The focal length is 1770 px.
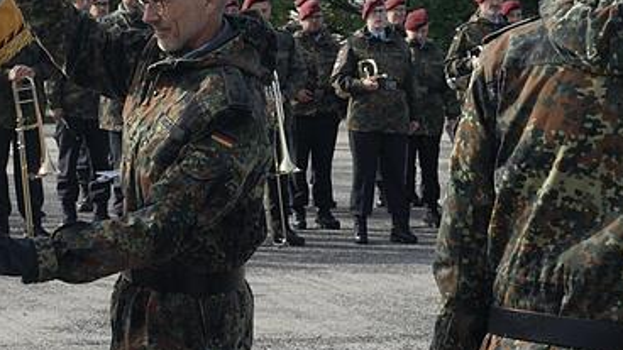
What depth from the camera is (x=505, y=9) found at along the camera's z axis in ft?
58.0

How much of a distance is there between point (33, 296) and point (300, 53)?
505 cm

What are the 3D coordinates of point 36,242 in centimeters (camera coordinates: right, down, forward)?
(-71, 18, 455)

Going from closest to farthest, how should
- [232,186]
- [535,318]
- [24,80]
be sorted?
1. [535,318]
2. [232,186]
3. [24,80]

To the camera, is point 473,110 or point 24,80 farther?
point 24,80

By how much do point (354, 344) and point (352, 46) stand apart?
637 centimetres

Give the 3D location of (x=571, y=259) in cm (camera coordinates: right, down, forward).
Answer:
(57, 19, 393)

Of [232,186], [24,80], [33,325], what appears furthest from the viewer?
[24,80]

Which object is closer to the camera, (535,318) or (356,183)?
(535,318)

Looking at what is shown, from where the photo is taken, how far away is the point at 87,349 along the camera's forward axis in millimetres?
9522

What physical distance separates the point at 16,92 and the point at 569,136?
11.1 meters

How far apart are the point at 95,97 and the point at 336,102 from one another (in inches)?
88.8

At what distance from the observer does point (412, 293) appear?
11.8 m

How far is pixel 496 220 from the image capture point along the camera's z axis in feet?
13.3

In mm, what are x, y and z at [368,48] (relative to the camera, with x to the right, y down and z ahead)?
(509, -1139, 15869)

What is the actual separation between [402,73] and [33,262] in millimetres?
11305

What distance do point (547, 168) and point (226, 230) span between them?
1.24 m

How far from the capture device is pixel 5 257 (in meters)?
4.45

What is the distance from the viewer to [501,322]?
13.2 feet

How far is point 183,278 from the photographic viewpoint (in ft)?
16.1

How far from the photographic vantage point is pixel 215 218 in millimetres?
4761

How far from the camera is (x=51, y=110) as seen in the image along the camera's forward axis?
1663cm
